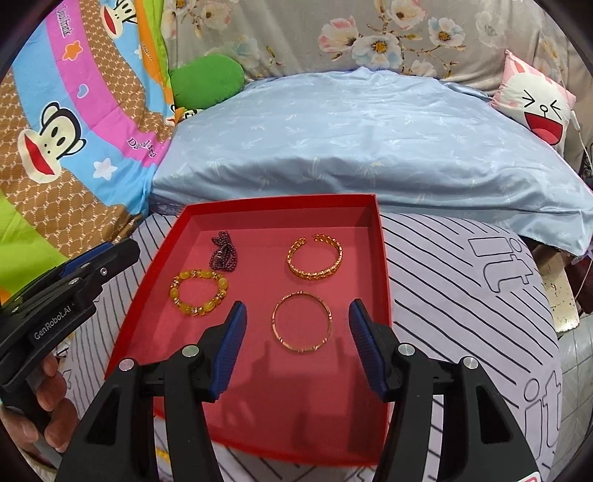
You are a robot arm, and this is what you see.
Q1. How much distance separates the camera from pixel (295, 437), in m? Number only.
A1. 0.14

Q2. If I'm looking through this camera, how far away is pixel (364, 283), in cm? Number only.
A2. 22

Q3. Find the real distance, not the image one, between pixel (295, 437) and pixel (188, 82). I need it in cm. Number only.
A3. 110

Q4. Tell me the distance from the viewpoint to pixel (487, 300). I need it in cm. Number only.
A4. 17

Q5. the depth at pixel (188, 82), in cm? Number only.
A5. 68

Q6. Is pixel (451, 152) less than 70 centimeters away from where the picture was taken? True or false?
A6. True.

